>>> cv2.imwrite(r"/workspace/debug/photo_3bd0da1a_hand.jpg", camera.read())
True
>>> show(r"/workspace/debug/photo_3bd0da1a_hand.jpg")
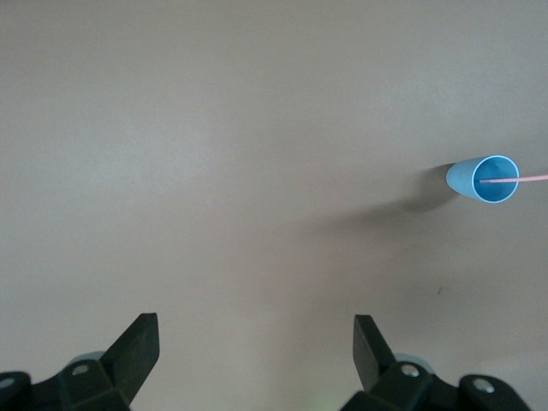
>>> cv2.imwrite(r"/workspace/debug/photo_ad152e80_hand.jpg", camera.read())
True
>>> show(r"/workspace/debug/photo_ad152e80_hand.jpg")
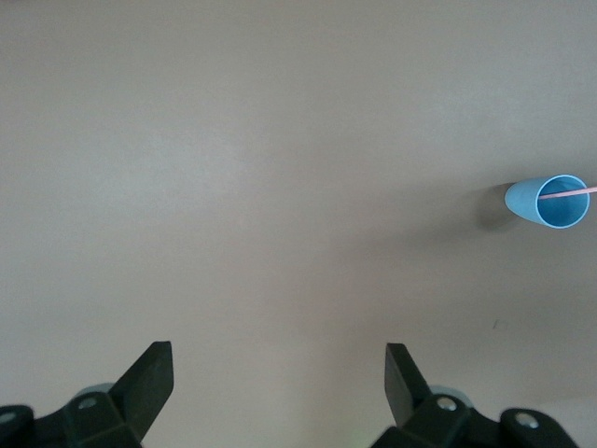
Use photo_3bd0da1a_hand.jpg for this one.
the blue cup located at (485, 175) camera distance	612mm
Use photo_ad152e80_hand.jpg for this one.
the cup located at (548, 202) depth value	600mm
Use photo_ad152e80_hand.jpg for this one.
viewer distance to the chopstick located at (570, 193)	537mm
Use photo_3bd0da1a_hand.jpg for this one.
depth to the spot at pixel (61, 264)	642mm
